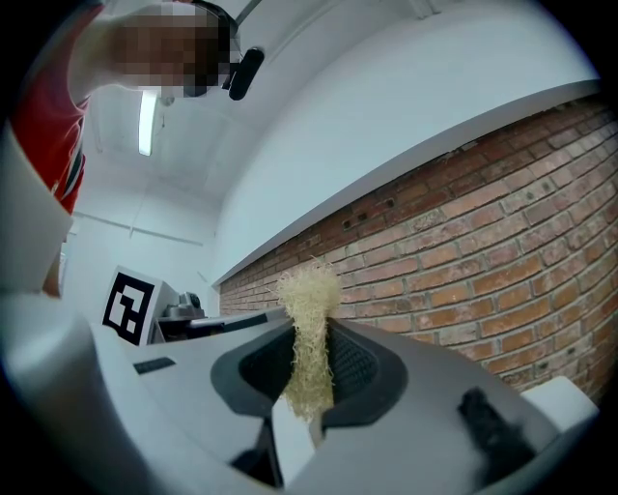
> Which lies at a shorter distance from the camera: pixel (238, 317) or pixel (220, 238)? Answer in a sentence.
Out of pixel (238, 317) and pixel (220, 238), closest to the camera is pixel (238, 317).
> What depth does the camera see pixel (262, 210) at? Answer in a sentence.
The distance between the camera and pixel (262, 210) comes out to 98.6 cm.
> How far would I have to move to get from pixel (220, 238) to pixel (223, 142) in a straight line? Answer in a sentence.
The distance separating pixel (220, 238) and pixel (223, 142) is roughly 141.9 cm.
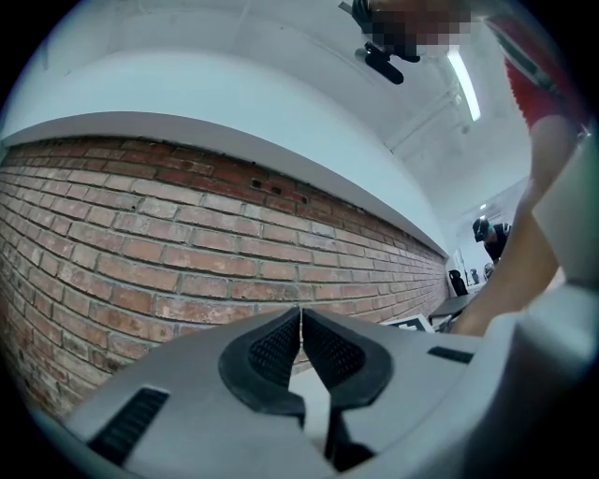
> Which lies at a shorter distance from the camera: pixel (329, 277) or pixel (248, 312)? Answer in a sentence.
Out of pixel (329, 277) and pixel (248, 312), closest to the camera is pixel (248, 312).
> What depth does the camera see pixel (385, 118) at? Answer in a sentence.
The distance between the camera and pixel (385, 118) comes out to 150.3 cm.
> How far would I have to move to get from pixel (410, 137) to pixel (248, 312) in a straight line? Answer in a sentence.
The distance separating pixel (410, 137) and pixel (248, 312) is roughly 291.3 cm.
